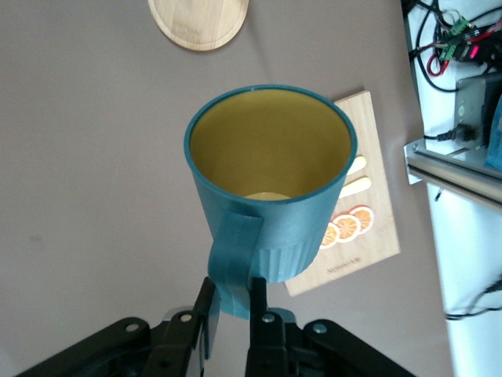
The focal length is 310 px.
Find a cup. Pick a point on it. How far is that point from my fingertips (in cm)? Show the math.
Where the fingertips would meet: pixel (234, 307), depth ≈ 16.4 cm
Cup: pixel (271, 181), depth ≈ 21.7 cm
Ahead = object depth - fingertip depth = 21.7 - 16.4 = 5.3 cm
Right of the fingertips ≈ 2.3 cm
Down from the fingertips ≈ -7.0 cm
Straight-line distance = √(ahead² + right² + down²) = √(5.3² + 2.3² + (-7.0)²) = 9.1 cm
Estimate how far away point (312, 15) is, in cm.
45.3
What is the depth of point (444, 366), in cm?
77.9
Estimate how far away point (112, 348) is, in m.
0.099
